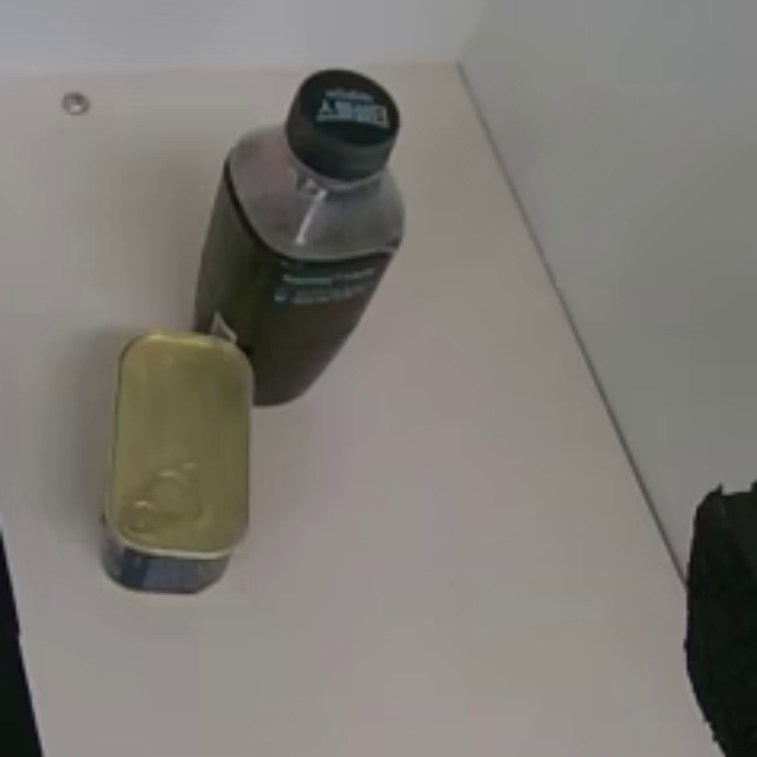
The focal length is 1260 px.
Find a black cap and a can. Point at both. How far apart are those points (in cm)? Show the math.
Black cap: pixel (340, 119), depth ~ 45.1 cm
Can: pixel (177, 496), depth ~ 49.3 cm
Difference in the image plane ~ 15.1 cm
Depth difference = 49.3 - 45.1 = 4.2 cm
Distance = sqrt(difference in the image plane**2 + depth difference**2) = sqrt(15.1**2 + 4.2**2) = 15.7 cm
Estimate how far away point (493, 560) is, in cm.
57.2
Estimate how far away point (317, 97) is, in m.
0.453
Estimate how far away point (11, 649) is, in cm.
49.1
